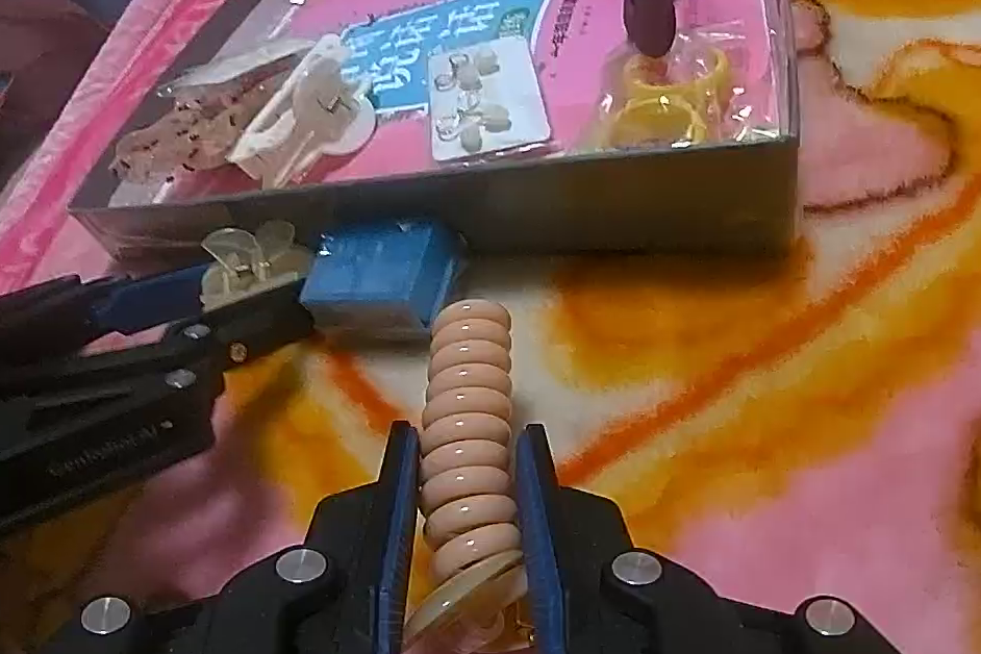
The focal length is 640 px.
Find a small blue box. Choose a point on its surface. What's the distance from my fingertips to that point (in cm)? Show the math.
Where the fingertips would meet: at (470, 462), depth: about 12.9 cm
Small blue box: at (381, 281), depth: about 17.5 cm
Forward = object depth - fingertip depth = 17.5 - 12.9 = 4.6 cm
Right of the fingertips: about -2.4 cm
Down from the fingertips: about -3.8 cm
Distance = sqrt(forward^2 + right^2 + down^2) = sqrt(4.6^2 + (-2.4)^2 + (-3.8)^2) = 6.4 cm
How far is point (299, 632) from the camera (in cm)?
6.7
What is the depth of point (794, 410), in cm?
13.0
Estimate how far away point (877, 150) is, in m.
0.161
